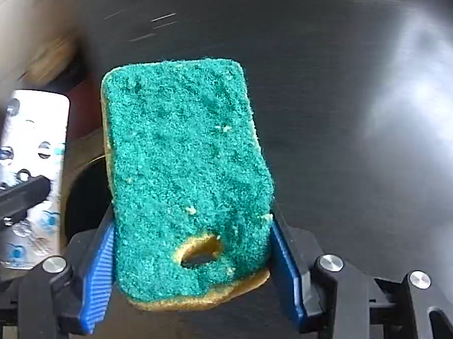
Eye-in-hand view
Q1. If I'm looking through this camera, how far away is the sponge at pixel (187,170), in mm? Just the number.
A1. 109

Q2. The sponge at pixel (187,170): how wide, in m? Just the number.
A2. 0.056

